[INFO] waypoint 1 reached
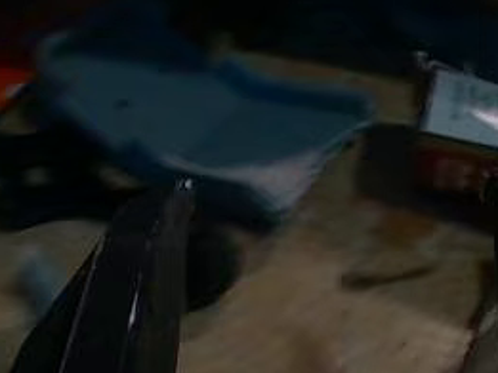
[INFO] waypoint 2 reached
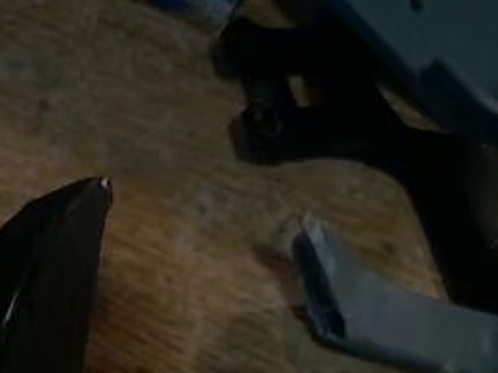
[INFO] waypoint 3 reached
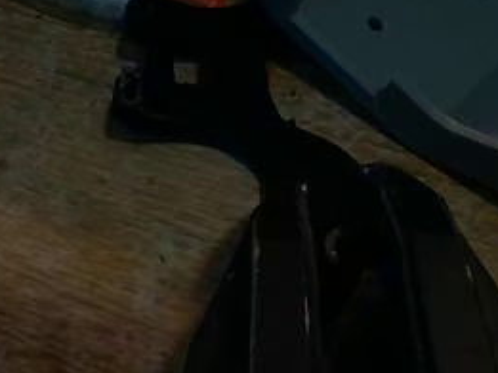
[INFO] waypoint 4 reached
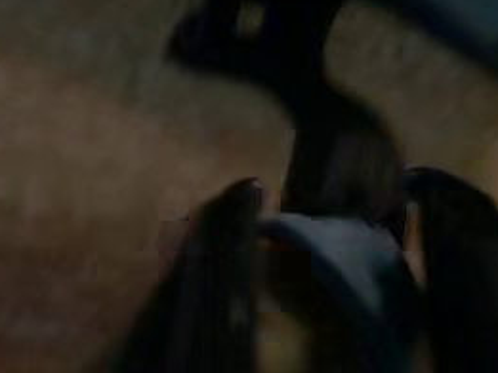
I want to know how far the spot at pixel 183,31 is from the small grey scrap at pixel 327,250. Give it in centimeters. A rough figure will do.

6 cm.

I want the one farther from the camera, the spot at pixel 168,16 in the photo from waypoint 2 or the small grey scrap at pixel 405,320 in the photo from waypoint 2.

The spot at pixel 168,16 in the photo from waypoint 2.

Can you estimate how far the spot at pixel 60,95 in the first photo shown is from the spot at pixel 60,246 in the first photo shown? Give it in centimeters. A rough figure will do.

4 cm.

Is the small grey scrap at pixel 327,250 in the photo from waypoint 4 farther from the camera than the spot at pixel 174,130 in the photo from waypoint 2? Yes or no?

No.

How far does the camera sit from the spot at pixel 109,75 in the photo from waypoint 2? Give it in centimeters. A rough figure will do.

14 cm.

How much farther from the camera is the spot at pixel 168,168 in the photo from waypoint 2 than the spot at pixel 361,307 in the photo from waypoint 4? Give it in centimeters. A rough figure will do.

2 cm.

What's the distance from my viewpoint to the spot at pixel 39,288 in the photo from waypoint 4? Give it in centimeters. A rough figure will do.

13 cm.

